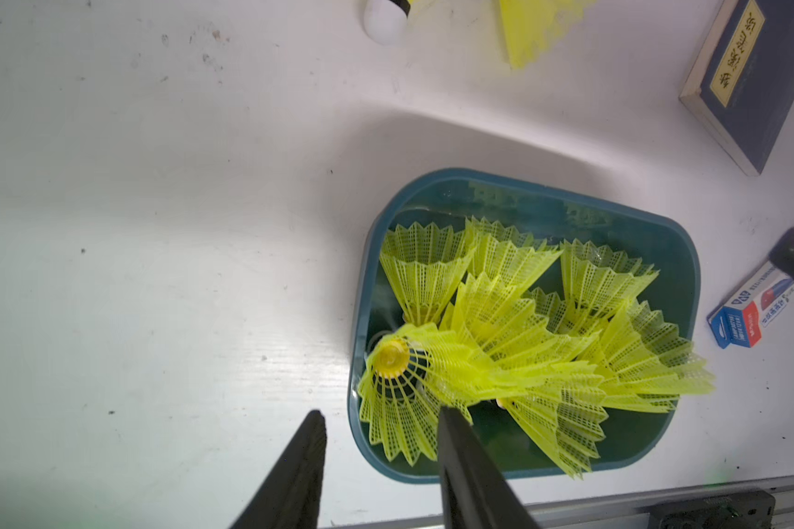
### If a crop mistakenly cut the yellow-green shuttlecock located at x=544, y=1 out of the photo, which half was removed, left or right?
right

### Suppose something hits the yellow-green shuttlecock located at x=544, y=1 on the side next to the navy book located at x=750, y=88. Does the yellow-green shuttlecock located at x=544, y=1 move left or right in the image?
left

